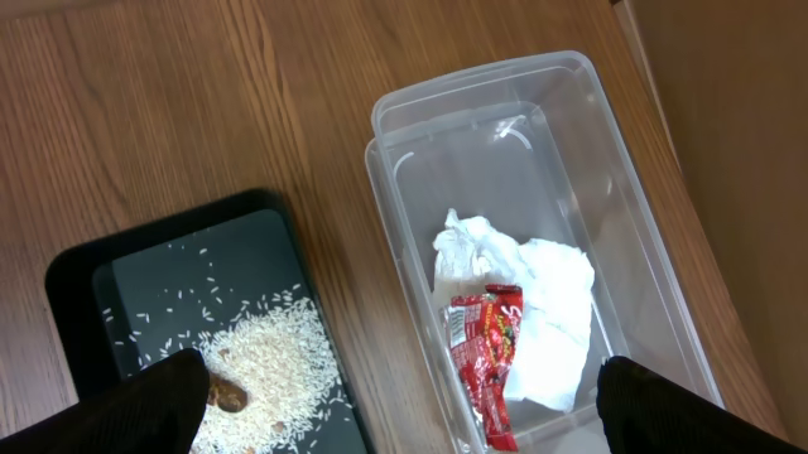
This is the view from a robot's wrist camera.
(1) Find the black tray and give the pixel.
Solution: (76, 270)
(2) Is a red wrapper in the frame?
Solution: yep
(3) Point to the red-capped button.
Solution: This photo doesn't show any red-capped button.
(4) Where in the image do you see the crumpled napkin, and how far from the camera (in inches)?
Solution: (537, 296), 14.6 inches
